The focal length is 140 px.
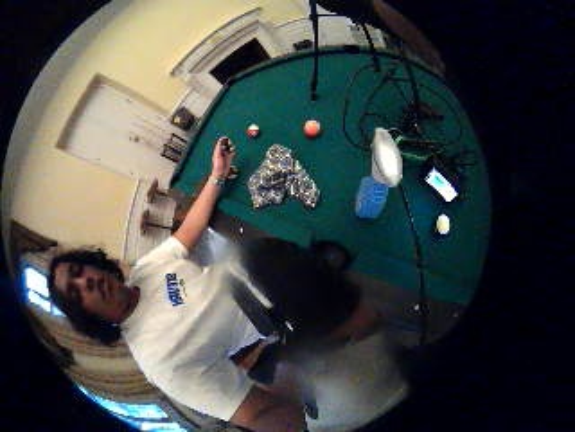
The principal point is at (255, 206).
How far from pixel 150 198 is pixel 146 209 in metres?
0.286

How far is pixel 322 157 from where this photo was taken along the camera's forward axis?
1.355ft

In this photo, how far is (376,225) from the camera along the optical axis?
0.927 feet

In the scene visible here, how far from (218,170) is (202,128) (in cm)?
74.3

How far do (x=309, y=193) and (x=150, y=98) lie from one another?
3040mm

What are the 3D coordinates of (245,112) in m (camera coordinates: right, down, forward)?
(-0.058, -0.567, 0.736)

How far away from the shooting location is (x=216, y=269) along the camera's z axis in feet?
1.795

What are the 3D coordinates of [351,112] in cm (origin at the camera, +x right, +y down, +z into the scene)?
(34.9, -34.2, 37.5)

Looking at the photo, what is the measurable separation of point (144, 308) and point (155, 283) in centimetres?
9.8

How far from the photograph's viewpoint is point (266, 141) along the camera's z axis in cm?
57.3

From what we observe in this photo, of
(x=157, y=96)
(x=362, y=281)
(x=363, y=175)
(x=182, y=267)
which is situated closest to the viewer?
(x=362, y=281)

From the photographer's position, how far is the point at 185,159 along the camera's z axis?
1.009 metres

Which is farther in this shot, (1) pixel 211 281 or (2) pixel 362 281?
(1) pixel 211 281

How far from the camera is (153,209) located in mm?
2377

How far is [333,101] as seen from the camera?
423 mm

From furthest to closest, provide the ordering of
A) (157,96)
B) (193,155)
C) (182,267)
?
(157,96), (193,155), (182,267)

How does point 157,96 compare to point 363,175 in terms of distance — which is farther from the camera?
point 157,96

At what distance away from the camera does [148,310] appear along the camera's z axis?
28.1cm

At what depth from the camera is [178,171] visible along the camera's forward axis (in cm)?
101.5

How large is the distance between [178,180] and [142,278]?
838 mm

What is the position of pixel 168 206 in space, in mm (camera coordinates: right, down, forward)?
(-1836, -12, 2647)

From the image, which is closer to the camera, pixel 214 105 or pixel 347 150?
pixel 347 150

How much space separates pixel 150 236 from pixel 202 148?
2.424 metres
